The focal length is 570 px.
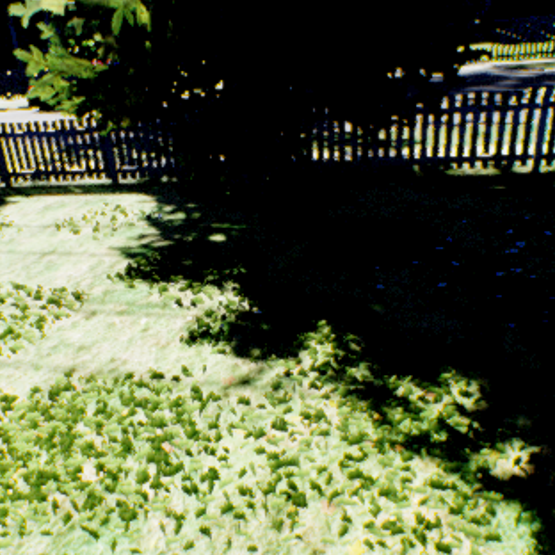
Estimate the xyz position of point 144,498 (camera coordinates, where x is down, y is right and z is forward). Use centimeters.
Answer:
(146, -89, 365)

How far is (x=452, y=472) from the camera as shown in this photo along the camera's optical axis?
3867mm

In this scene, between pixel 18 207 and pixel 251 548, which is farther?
pixel 18 207

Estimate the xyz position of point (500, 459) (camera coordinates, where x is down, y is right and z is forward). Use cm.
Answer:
(121, 143, 397)

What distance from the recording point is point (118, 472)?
3.83 meters

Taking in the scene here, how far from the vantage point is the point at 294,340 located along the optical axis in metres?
5.35

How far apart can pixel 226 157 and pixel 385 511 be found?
595 cm

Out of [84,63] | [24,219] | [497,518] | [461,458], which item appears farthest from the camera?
[24,219]

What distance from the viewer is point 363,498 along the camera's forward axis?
3.61 m

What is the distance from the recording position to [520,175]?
9.78m

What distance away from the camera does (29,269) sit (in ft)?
24.0

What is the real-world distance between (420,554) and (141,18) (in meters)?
5.71

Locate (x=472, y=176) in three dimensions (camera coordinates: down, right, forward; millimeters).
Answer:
(-1654, 3132, 9956)

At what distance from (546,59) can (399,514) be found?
928 inches

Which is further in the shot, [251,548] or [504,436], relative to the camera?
[504,436]

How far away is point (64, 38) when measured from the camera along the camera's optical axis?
30.5 ft

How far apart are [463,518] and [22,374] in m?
3.81

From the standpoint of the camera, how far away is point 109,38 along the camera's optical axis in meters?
7.00

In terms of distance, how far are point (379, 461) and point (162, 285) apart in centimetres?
344

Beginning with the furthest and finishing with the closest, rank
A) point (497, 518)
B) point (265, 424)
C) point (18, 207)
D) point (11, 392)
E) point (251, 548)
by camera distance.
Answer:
point (18, 207) → point (11, 392) → point (265, 424) → point (497, 518) → point (251, 548)

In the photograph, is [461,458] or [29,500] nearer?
[29,500]

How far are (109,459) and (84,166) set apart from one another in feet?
31.8

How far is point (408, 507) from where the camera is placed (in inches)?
142
